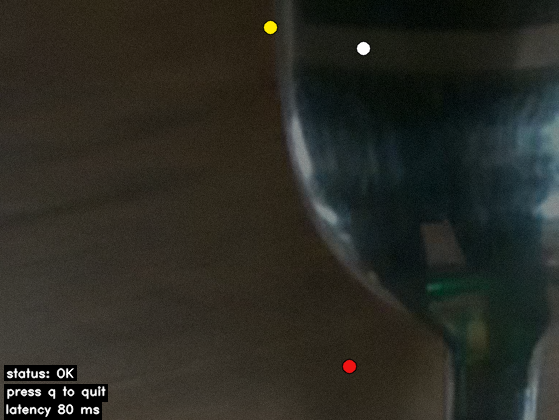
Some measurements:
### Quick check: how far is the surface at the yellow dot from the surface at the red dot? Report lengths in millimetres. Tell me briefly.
Best guess: 40 mm.

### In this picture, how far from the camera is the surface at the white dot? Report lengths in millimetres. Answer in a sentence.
The depth is 73 mm.

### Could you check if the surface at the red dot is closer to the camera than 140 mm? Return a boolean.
True

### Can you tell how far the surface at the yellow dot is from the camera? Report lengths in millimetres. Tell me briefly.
Roughly 90 mm from the viewpoint.

